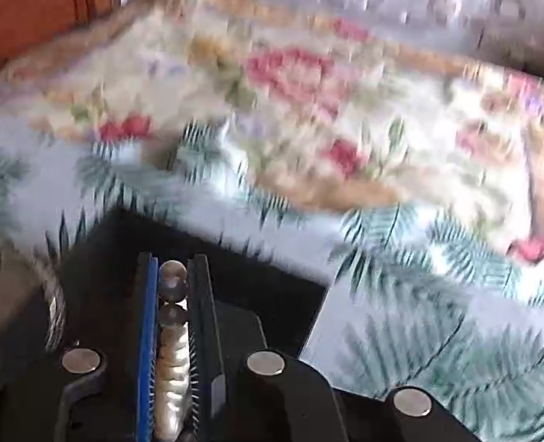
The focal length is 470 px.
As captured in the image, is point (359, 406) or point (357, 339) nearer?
point (359, 406)

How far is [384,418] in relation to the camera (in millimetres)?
77

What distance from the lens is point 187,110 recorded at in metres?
0.892

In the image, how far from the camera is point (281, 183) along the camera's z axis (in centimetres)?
77.0

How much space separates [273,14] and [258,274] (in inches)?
46.89

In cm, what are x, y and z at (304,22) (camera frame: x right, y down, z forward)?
(10.6, -55.1, 124.9)

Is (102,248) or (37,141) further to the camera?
(37,141)

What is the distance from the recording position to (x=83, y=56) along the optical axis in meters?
0.925

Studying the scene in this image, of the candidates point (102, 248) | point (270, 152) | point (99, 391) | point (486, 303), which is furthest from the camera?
point (270, 152)

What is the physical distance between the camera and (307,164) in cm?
81.6

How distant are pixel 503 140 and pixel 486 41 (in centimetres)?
105.9

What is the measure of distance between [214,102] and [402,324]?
73.3cm

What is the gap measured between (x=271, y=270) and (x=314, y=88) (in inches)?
33.25

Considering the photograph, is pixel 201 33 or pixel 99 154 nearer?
pixel 99 154

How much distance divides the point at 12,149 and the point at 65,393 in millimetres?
356

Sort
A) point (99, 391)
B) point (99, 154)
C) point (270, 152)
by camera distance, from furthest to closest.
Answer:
1. point (270, 152)
2. point (99, 154)
3. point (99, 391)

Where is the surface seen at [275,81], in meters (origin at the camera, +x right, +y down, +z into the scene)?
(0.014, -0.306, 1.013)

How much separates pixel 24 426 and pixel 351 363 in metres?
0.225

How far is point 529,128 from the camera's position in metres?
1.003

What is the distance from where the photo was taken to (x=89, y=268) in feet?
0.805

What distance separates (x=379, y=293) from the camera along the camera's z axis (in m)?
0.300

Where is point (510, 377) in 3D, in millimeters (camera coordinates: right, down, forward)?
(155, 102, 261)

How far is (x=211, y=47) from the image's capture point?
109.3 centimetres
